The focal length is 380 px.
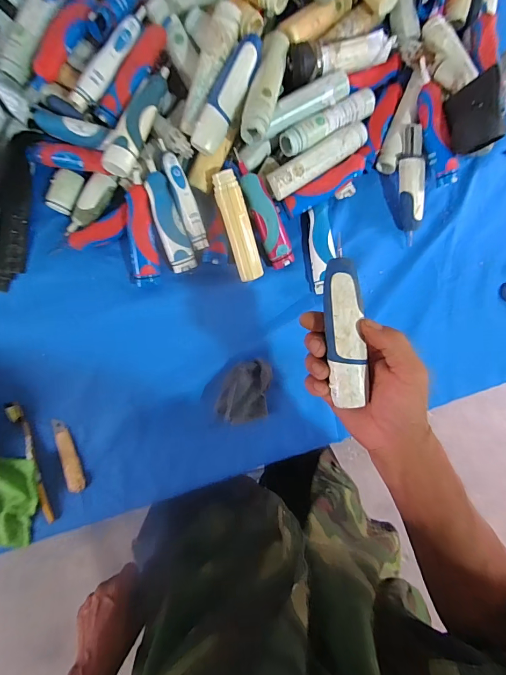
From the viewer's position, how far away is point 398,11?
54.3 cm

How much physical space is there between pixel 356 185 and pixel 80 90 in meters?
0.37

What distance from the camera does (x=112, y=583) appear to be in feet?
1.64

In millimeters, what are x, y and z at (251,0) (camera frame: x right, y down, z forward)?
(-4, -404, 476)

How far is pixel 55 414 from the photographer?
531 millimetres

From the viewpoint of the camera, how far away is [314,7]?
50.8cm

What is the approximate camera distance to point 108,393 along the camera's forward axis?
53.9 cm

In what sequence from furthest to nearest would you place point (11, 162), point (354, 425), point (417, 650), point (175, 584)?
point (11, 162), point (175, 584), point (354, 425), point (417, 650)

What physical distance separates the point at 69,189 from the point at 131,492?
0.44 metres

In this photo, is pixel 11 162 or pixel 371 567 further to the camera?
pixel 11 162

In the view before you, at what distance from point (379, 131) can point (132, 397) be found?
508 millimetres

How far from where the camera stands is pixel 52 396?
53.1 centimetres

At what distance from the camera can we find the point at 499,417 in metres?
1.26

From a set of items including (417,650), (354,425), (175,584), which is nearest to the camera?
(417,650)

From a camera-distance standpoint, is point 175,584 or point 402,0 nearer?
point 175,584

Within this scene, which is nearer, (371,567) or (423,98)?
(371,567)

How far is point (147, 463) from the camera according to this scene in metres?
0.54

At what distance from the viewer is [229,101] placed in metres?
0.47

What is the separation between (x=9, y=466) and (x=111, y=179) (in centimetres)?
42.6

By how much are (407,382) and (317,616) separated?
0.20m

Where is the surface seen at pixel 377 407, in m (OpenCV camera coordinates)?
(0.114, 0.066, 0.354)

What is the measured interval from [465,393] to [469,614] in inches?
13.15

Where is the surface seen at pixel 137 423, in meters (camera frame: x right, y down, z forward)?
(-0.173, 0.128, 0.544)
